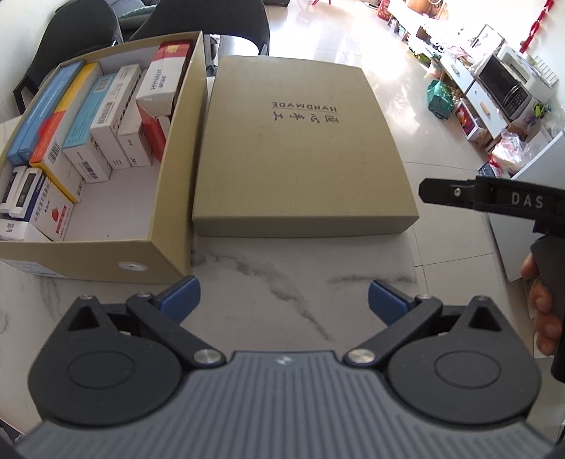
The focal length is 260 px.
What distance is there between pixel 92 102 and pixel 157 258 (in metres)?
0.229

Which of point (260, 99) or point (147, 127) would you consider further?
point (260, 99)

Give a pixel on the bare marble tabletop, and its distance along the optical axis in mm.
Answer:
[268,300], 252 mm

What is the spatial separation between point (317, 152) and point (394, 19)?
3.341 meters

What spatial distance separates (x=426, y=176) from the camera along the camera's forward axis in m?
1.355

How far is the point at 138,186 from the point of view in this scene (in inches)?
10.96

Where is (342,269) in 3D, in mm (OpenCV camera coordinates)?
(63, 56, 276)

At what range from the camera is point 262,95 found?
318 mm

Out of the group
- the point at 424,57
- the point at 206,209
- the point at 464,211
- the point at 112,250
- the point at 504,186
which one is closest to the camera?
the point at 504,186

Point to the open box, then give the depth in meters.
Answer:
[177, 198], 0.195 meters

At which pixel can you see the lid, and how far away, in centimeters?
(300, 148), 28.8 centimeters

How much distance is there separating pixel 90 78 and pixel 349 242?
0.391 metres

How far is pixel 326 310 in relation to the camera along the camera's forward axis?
0.256m

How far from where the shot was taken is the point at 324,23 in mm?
2150

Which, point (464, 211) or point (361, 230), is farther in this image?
point (464, 211)

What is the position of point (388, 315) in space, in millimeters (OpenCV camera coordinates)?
(50, 46, 113)

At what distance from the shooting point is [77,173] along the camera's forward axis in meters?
0.242

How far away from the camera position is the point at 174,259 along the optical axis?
181 mm

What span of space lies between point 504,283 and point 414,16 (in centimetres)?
265.2

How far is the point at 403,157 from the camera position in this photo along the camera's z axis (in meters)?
1.392
